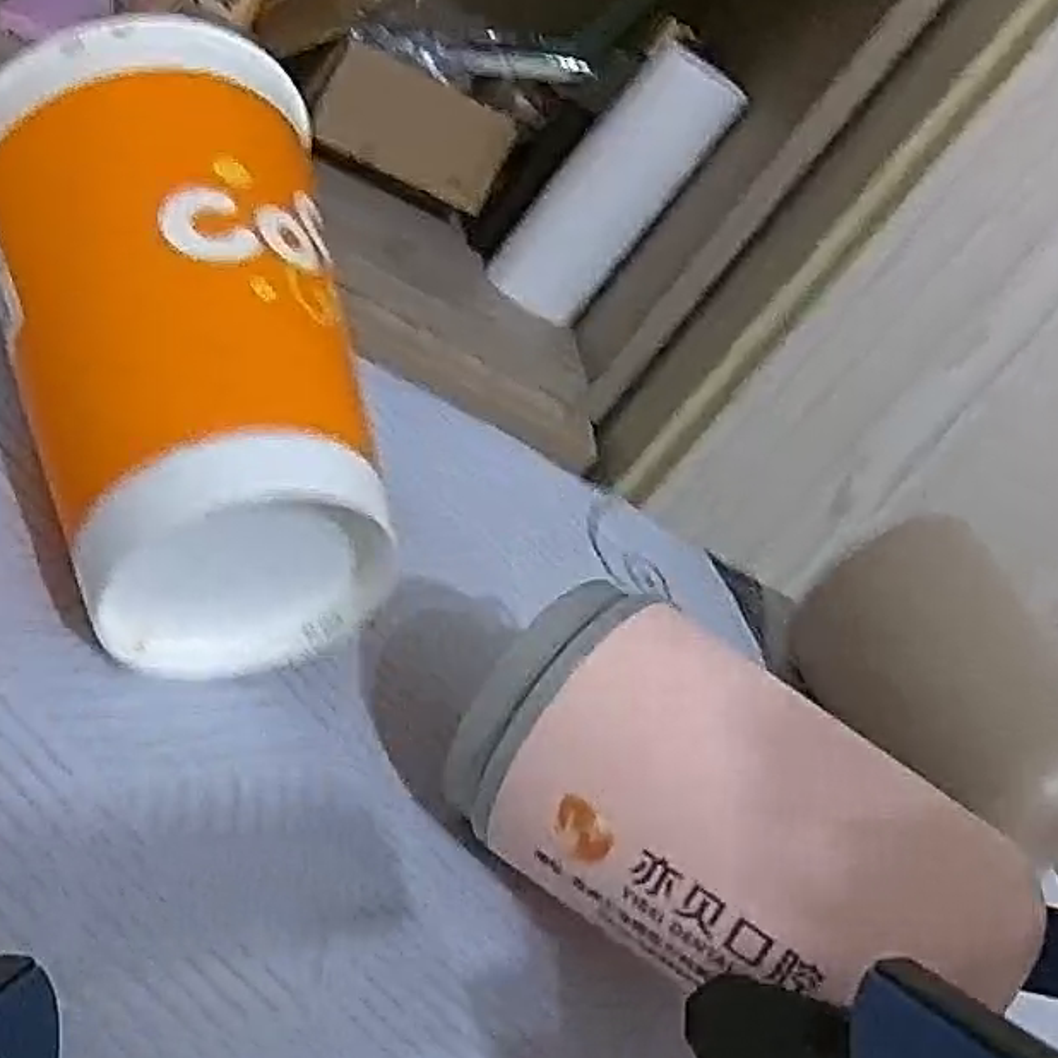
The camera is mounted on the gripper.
A robot computes the horizontal offset from the orange paper cup at column 130, row 166 to the pink cup at column 624, row 762 in image pixels, with x increasing rightward. Is that offset positive or negative? positive
Which edge should a side-to-side scan start from, left or right, if the pink cup at column 624, row 762 is meant to come ahead of the orange paper cup at column 130, row 166? right
With fake shallow focus locked on the nearest part of the scene, which of the orange paper cup at column 130, row 166 or the paper roll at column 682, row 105 would look crisper? the orange paper cup
Counting pixel rows from the top of the image, which of the pink cup at column 624, row 762 or the orange paper cup at column 130, row 166 has the lower row index? the orange paper cup
If two balls were rolled at equal speed straight from the camera, one to the pink cup at column 624, row 762 and one to the paper roll, which object would be hit later, the paper roll or the pink cup at column 624, row 762? the paper roll
